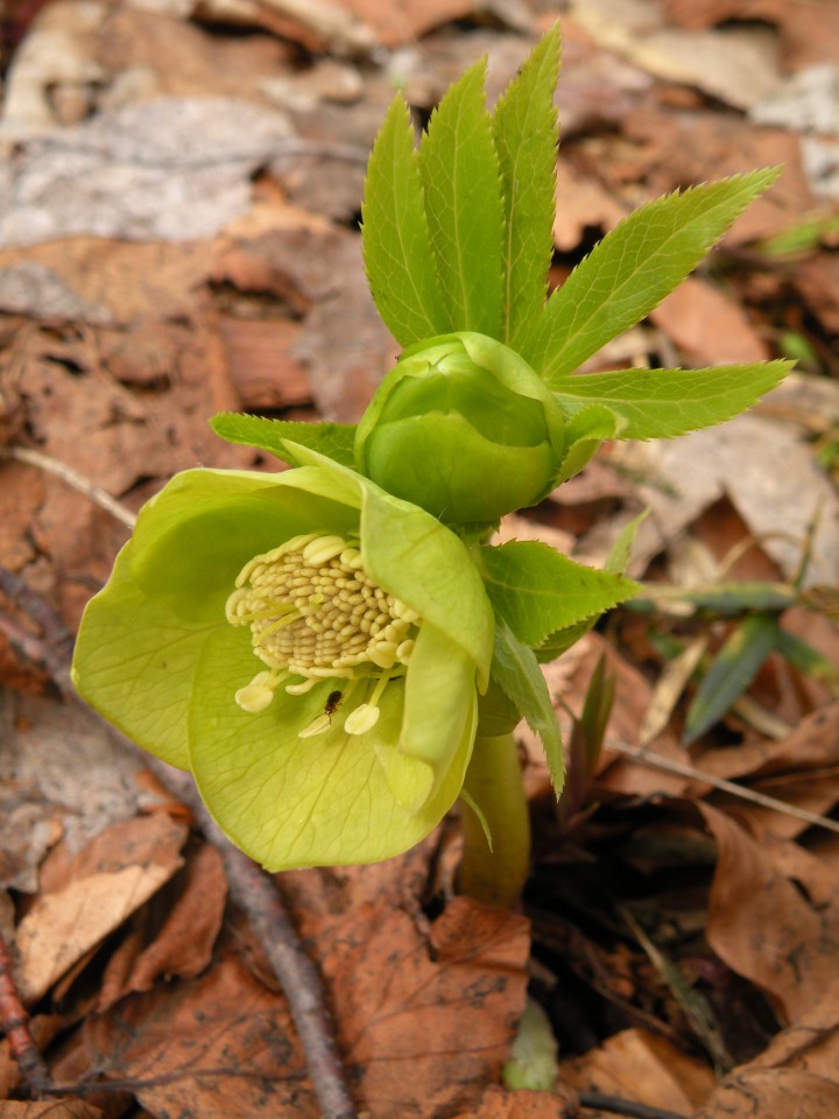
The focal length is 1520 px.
Has the pointed leaflet located at (528, 184) got more than 8 cm of space between it and the camera?
Yes
How far off is the green petal located at (183, 593) from whoever took this picture (centimetres)?
19.4
At what distance from the camera does pixel (100, 824) appear (centimetres)?
24.1
Which is the more faraway one, pixel (416, 227) or pixel (67, 736)?
pixel (67, 736)
Estimate the camera's range to the unopened green bud located at (463, 429). (in centimetres)
17.4
